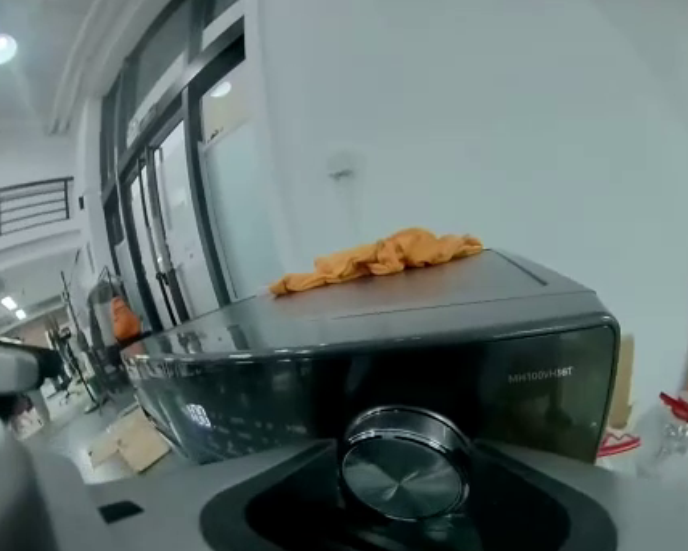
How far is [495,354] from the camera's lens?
0.082 m

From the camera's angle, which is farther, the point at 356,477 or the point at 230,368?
the point at 230,368

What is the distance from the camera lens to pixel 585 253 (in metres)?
0.568

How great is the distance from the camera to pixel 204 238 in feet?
6.123

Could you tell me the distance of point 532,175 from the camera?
0.629 metres

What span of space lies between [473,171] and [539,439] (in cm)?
84.6

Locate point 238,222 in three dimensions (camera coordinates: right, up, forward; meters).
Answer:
(-0.742, 0.382, 1.740)

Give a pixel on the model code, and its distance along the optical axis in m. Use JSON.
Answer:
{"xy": [539, 376], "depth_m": 0.074}

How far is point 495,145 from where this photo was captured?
0.673m

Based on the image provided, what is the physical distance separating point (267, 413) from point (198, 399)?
0.083 metres

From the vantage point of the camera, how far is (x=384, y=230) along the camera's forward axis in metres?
0.900

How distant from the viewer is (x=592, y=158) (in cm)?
51.7

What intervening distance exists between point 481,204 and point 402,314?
2.536 ft

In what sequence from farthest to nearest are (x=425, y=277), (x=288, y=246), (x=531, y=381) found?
(x=288, y=246)
(x=425, y=277)
(x=531, y=381)

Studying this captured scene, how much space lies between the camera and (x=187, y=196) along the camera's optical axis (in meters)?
1.965

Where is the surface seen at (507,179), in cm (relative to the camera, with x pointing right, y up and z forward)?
(50.7, 33.9, 67.3)

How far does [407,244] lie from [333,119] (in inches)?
31.41

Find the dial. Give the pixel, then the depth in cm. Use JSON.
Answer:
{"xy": [404, 468], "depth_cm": 8.1}

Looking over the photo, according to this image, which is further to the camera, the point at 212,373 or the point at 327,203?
the point at 327,203
